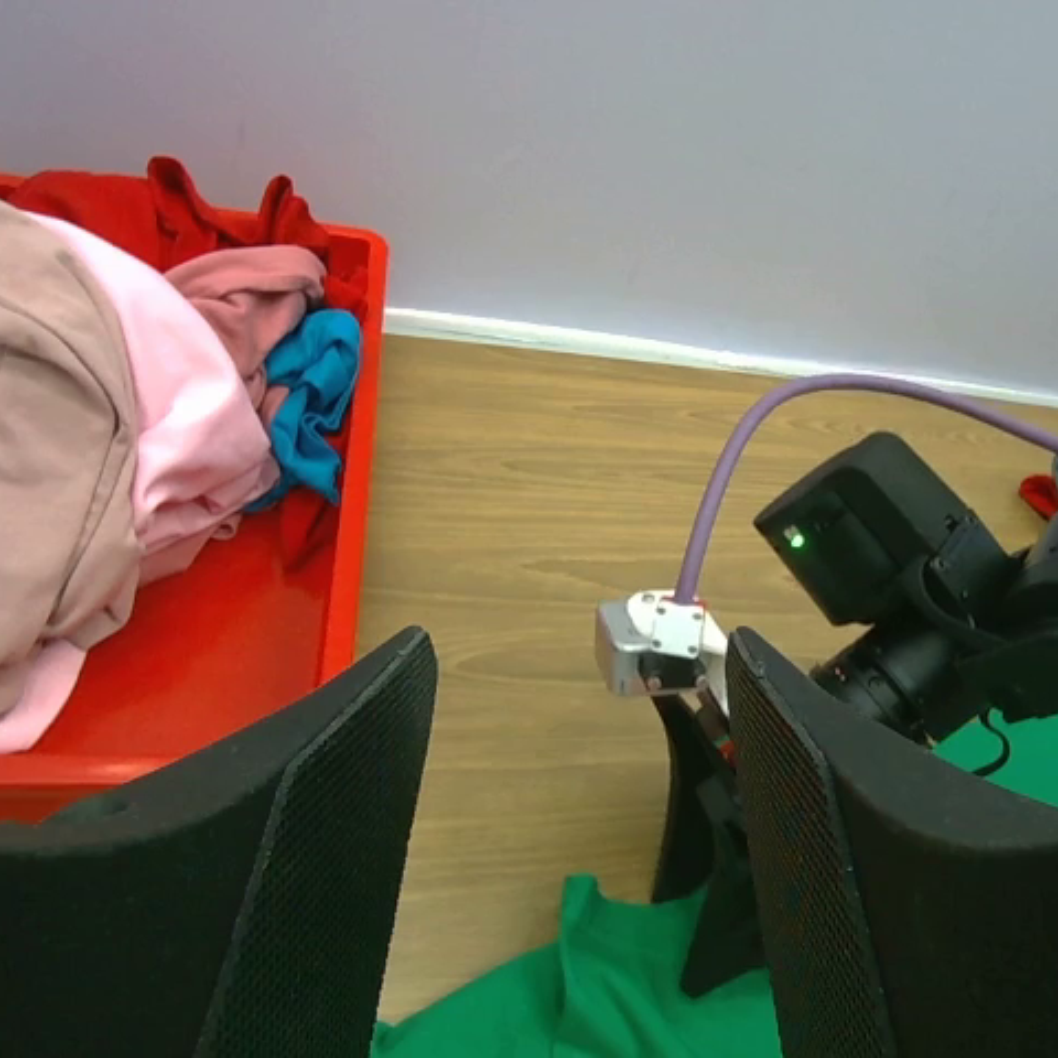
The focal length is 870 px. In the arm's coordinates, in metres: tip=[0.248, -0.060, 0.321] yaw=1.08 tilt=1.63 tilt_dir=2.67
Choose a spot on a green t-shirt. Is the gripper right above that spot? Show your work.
Green t-shirt: pixel (598, 992)
Spot straight below the gripper: below the picture
Error right in the picture: about 0.076 m
Error up in the picture: about 0.032 m
Picture right, in the arm's axes = (cos(yaw), sin(yaw)) = (cos(1.08), sin(1.08)) = (0.471, 0.882)
Picture up, in the arm's axes = (-sin(yaw), cos(yaw)) = (-0.882, 0.471)
Move = error right * picture right + error up * picture up = 0.076 * (0.471, 0.882) + 0.032 * (-0.882, 0.471) = (0.008, 0.082) m
New position = tip + move = (0.248, -0.060) + (0.008, 0.082) = (0.256, 0.022) m
Length of the move = sqrt(0.008^2 + 0.082^2) = 0.082 m
Lined up (within 0.02 m)? 0.082 >= 0.02, so no
